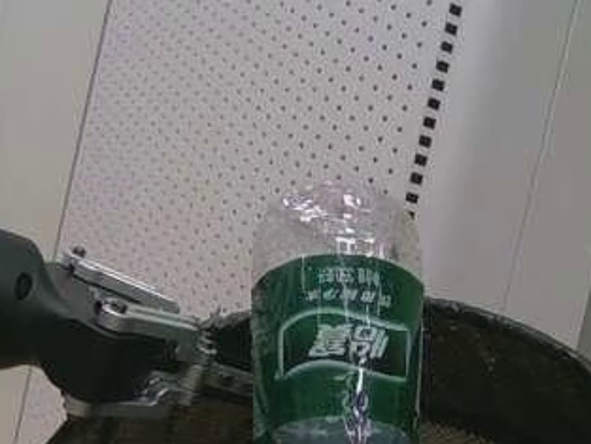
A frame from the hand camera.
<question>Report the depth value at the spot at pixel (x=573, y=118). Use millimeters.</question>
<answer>Estimated at 637 millimeters.</answer>
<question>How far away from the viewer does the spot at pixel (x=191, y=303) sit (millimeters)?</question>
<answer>The depth is 693 millimeters.</answer>
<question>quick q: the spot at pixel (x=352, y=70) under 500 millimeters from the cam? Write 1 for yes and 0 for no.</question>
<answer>0</answer>
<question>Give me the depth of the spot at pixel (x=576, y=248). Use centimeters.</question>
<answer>Depth: 67.3 centimeters.</answer>
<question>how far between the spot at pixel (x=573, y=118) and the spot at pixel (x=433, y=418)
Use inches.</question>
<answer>16.2 inches or so.</answer>
